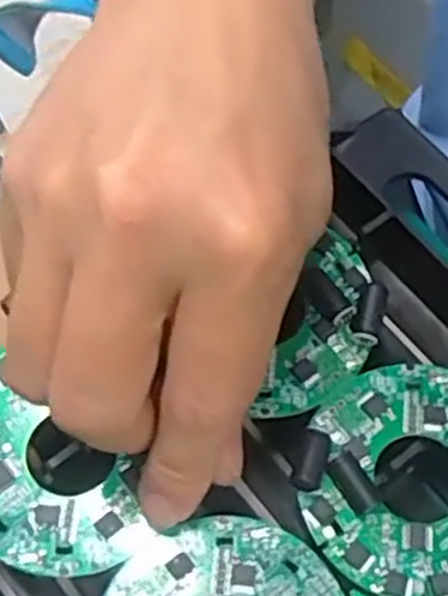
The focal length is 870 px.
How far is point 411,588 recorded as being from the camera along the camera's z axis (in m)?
0.228

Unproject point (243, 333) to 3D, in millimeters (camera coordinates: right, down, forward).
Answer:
(5, 8, 197)

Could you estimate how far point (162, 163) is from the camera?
0.611 ft

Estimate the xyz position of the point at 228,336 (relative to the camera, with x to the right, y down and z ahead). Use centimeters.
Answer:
(0.1, 0.9, 19.7)

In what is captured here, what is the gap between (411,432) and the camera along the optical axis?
0.816 ft

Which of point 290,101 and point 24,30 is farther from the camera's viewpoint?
point 24,30

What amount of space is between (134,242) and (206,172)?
21 mm

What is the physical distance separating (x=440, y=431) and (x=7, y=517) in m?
0.126

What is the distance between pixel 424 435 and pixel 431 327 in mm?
58

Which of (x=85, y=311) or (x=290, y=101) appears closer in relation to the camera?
(x=85, y=311)

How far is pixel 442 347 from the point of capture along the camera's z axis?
295 mm

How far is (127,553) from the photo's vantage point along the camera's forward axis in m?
0.237

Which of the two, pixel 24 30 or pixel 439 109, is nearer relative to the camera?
pixel 24 30

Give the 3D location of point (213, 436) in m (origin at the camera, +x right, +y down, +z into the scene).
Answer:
(-0.003, 0.034, 0.212)

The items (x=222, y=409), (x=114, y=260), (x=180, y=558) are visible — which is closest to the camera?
(x=114, y=260)

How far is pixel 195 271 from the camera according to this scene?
19.1 cm

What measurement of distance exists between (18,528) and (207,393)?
7.6 cm

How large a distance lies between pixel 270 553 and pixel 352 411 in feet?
0.158

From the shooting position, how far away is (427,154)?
1.000ft

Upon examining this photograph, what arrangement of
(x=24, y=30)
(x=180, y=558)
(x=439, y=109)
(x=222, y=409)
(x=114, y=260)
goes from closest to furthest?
1. (x=114, y=260)
2. (x=222, y=409)
3. (x=180, y=558)
4. (x=24, y=30)
5. (x=439, y=109)

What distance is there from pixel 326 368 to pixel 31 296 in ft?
0.312

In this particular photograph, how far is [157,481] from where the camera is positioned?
226mm

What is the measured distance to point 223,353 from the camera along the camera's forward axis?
0.651 feet
